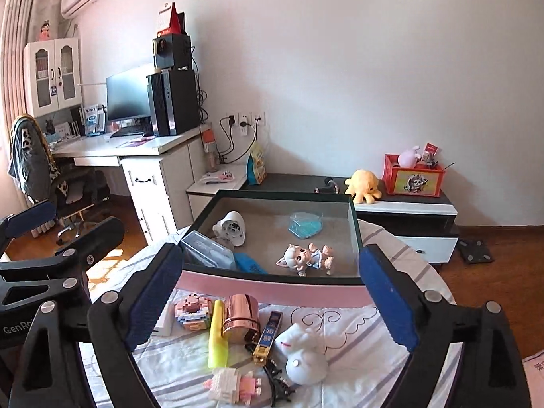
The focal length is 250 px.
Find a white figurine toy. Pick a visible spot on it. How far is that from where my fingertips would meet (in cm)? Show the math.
Where the fingertips would meet: pixel (271, 249), depth ≈ 12.9 cm
White figurine toy: pixel (230, 229), depth ≈ 44.3 cm
Ahead = object depth − fingertip depth = 44.3 − 12.9 = 31.4 cm
Right of the fingertips ≈ -7.2 cm
Down from the fingertips ≈ 5.1 cm
Total distance = √(ahead² + right² + down²) = √(31.4² + (-7.2)² + 5.1²) = 32.6 cm
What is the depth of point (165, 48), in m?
1.141
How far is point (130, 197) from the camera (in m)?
2.106
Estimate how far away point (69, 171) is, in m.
1.335
